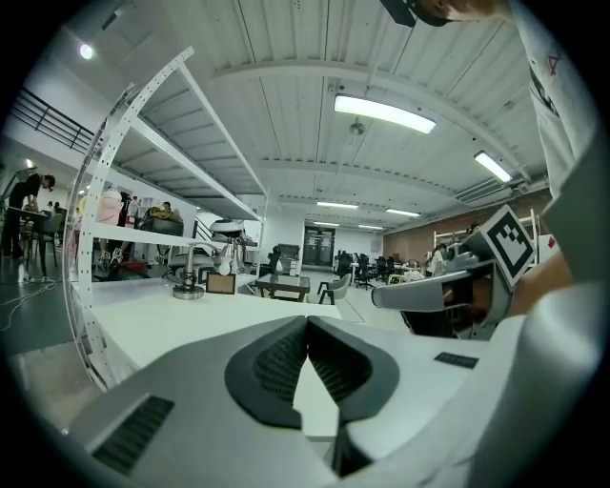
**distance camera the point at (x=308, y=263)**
468.2 centimeters.

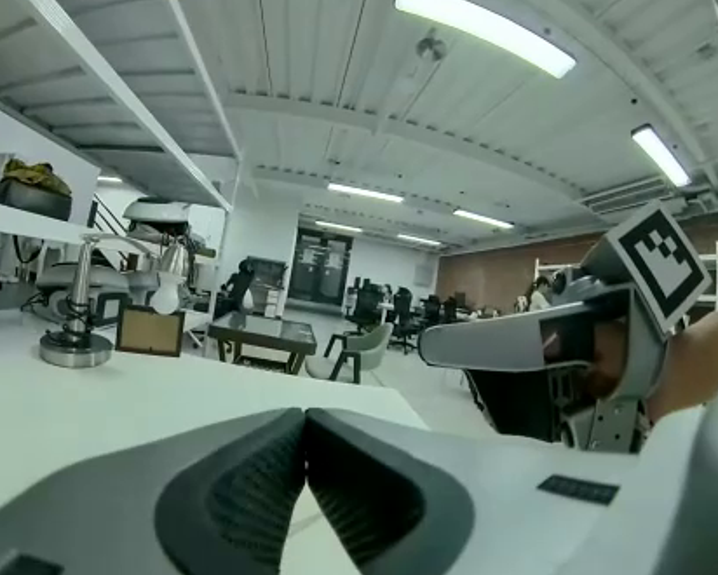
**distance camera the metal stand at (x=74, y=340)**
30.9 centimeters.

